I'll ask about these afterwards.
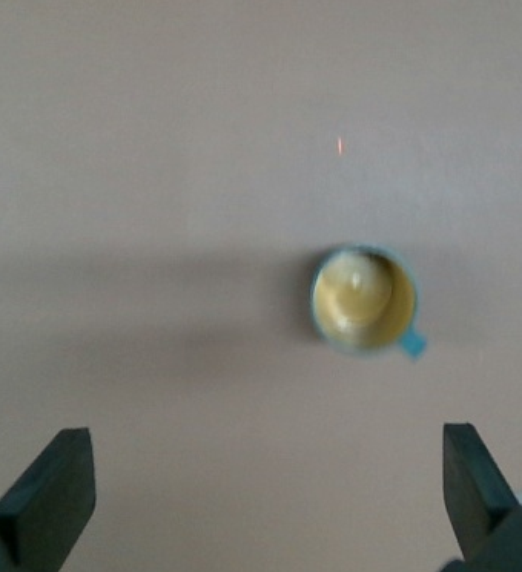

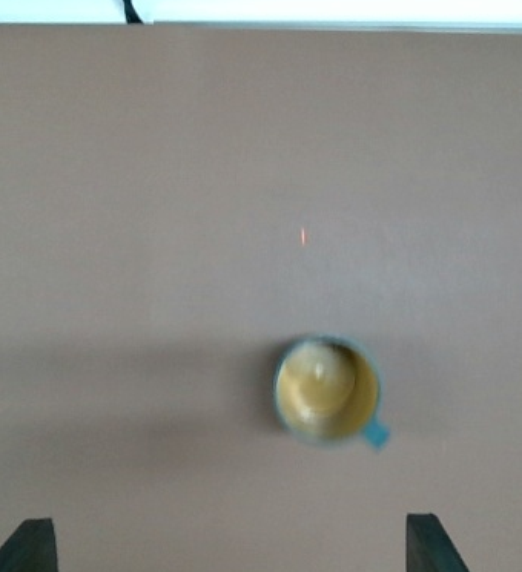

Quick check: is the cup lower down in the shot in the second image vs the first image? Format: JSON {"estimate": "yes"}
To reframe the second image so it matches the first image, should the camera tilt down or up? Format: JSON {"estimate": "down"}
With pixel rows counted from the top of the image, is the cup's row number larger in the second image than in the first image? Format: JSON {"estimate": "yes"}
